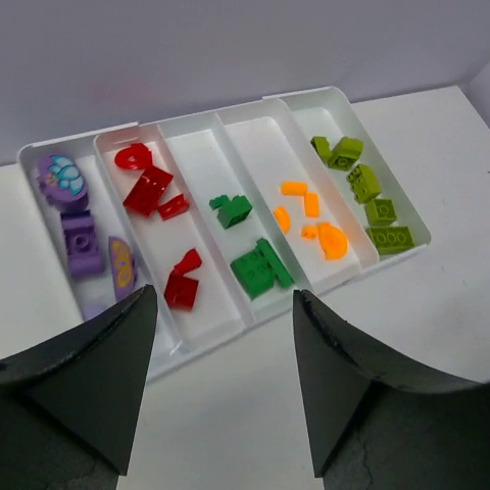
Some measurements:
How far apart are the fingertips and the white tray seen at [235, 150]? No need to be exact. -> ~389 millimetres.
Find: distance between gripper tips and the lime green brick seen at [380, 209]. No need to be exact. -> ~442 millimetres.
The red lego seen at [149, 189] sideways from the fingers: how far? No need to be exact. -> Left: 100 millimetres.
What depth would a depth sensor at the camera report for the red lego seen at [149, 189]? No need to be exact. -> ~453 millimetres.
